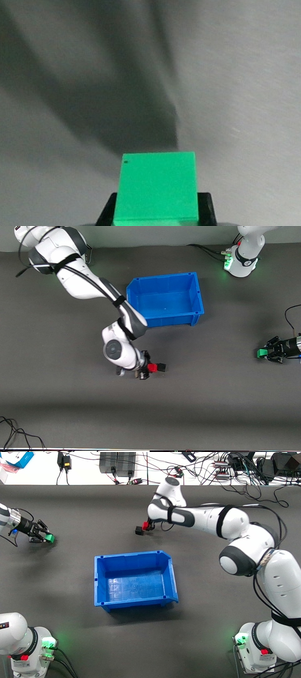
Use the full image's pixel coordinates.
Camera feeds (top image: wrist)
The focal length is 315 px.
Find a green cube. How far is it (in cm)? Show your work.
Position in the image: (157, 203)
Opposite edges: (116, 205), (197, 202)
Size in pixels = √((197 - 116)² + (205 - 202)²) = 81 px
Physical size ≈ 3.4 cm
Distance = focal length × physical size / size in pixels = 315 × 3.4 / 81 = 13.2 cm
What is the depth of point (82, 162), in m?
0.177
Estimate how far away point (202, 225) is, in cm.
12.9
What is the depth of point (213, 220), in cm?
13.2
